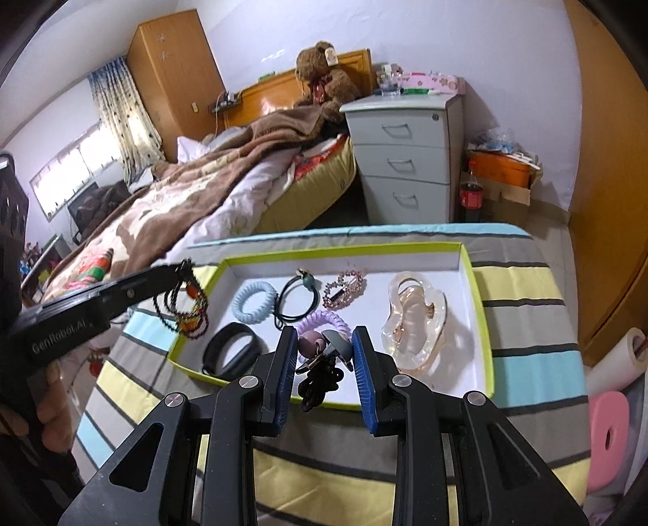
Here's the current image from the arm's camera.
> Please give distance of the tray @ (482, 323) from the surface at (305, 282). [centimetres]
17.4cm
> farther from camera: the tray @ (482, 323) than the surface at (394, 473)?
yes
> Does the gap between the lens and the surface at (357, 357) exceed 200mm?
no
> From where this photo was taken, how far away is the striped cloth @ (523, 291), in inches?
7.3in
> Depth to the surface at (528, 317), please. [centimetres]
16.6cm
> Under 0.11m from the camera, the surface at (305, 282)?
no
